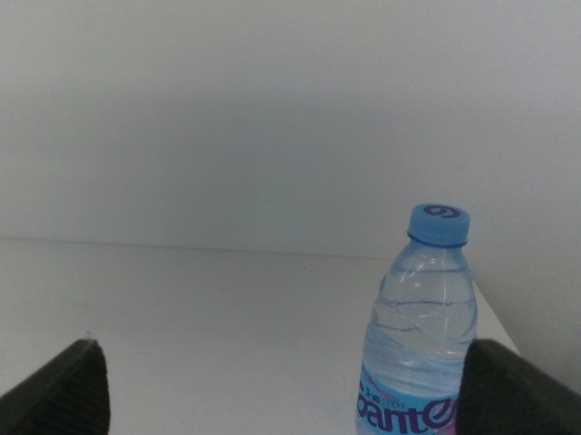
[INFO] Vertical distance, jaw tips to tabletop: 0.196 meters
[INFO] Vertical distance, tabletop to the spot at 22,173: 0.076 meters
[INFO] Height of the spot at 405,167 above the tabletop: 0.111 meters
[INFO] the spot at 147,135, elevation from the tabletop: 0.128 meters
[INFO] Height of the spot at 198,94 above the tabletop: 0.174 meters
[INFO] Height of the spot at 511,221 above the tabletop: 0.058 meters
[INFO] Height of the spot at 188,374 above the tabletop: 0.000 meters
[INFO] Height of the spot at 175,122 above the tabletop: 0.143 meters
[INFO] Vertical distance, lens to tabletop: 0.269 meters
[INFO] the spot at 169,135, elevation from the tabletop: 0.129 meters
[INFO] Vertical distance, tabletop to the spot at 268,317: 0.000 meters
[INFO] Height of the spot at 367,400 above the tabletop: 0.043 meters
